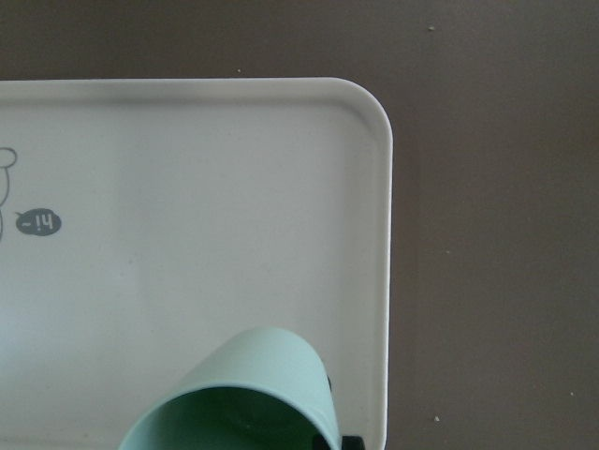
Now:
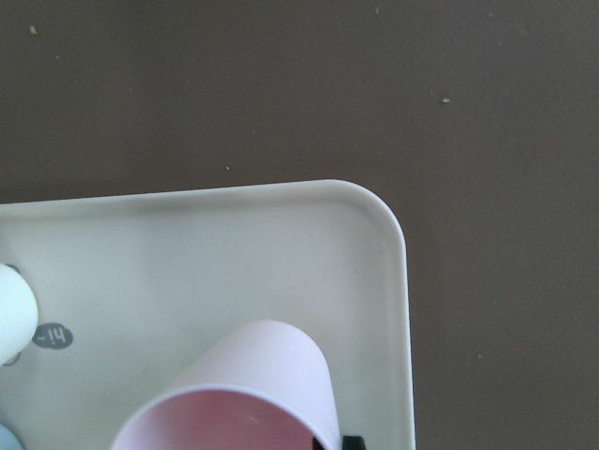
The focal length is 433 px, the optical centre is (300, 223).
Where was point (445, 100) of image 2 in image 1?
[431, 27]
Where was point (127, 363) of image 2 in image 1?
[115, 252]
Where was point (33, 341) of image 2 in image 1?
[17, 228]
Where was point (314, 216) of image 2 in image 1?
[314, 117]
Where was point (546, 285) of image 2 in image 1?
[508, 190]
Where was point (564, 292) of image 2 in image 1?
[523, 197]
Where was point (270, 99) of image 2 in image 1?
[285, 14]
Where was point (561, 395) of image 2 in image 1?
[518, 291]
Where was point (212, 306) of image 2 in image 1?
[209, 197]
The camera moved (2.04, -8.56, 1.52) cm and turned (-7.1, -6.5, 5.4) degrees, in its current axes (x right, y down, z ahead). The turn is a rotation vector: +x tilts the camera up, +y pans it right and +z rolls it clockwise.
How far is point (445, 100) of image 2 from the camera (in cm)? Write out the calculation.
In image 1: (431, 27)
Lens distortion: small
With the camera's turn undone = (431, 27) rotated by (7.1, 6.5, -5.4) degrees = (474, -68)
Parallax in y = -68 − 100 = -168 px
Pixels from centre = -68 − 223 = -291 px
Depth = (focal length × move down − pixels from centre × move ahead) / parallax = (433 × (-8.56) − (-291) × 1.52) / (-168) = (-3706.48 − (-442.32)) / (-168) = -3264.16 / (-168) = 19.4 cm
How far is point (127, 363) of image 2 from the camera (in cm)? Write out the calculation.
In image 1: (115, 252)
Lens distortion: small
With the camera's turn undone = (115, 252) rotated by (7.1, 6.5, -5.4) degrees = (172, 213)
Parallax in y = 213 − 363 = -150 px
Pixels from centre = 213 − 223 = -10 px
Depth = (focal length × move down − pixels from centre × move ahead) / parallax = (433 × (-8.56) − (-10) × 1.52) / (-150) = (-3706.48 − (-15.2)) / (-150) = -3691.28 / (-150) = 24.6 cm
